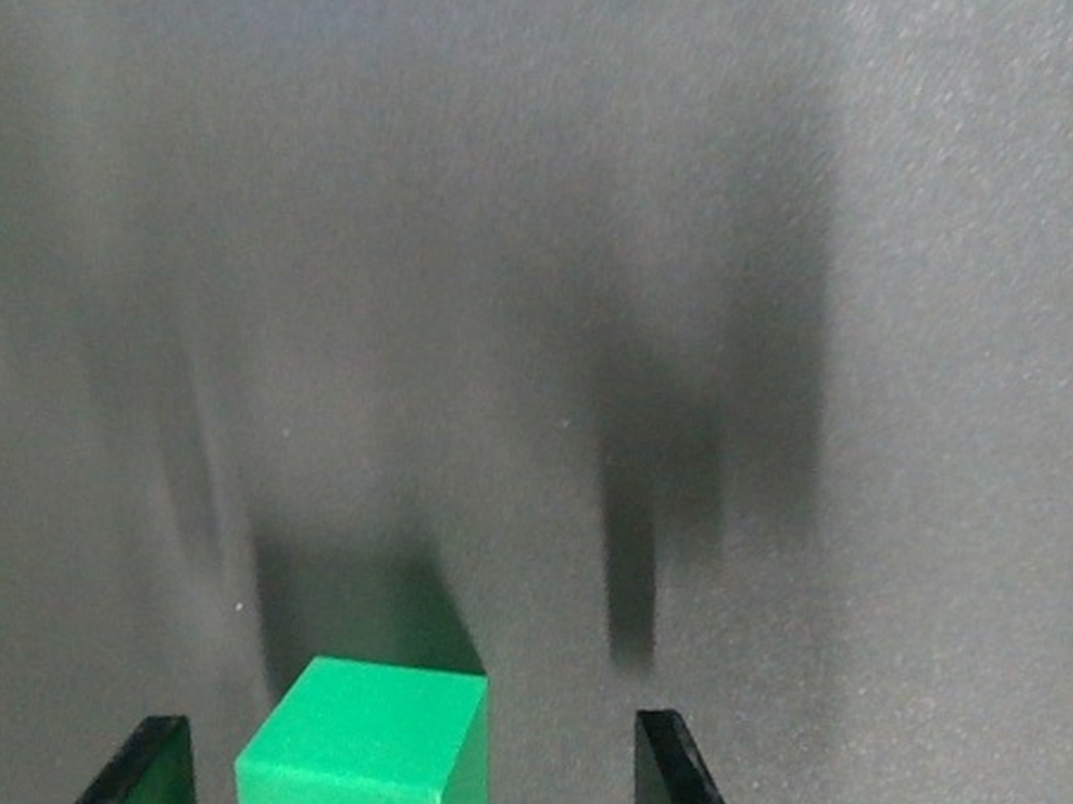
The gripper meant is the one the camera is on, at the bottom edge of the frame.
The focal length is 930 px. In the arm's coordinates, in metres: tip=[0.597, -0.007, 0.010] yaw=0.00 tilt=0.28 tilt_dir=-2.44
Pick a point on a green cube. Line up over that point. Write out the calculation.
Green cube: at (362, 779)
Spot straight below the gripper: (415, 786)
Offset right in the picture ≈ -0.003 m
Offset up in the picture ≈ 0.015 m
Picture right, in the arm's axes = (cos(yaw), sin(yaw)) = (cos(0.00), sin(0.00)) = (1.000, 0.000)
Picture up, in the arm's axes = (-sin(yaw), cos(yaw)) = (0.000, 1.000)
Move = offset right × picture right + offset up × picture up = -0.003 × (1.000, 0.000) + 0.015 × (0.000, 1.000) = (-0.003, 0.015) m
Goal = tip + move = (0.597, -0.007) + (-0.003, 0.015) = (0.594, 0.008) m
Length of the move = √((-0.003)² + 0.015²) = 0.015 m
Already lined up (within 0.02 m)? 0.015 < 0.02, so yes
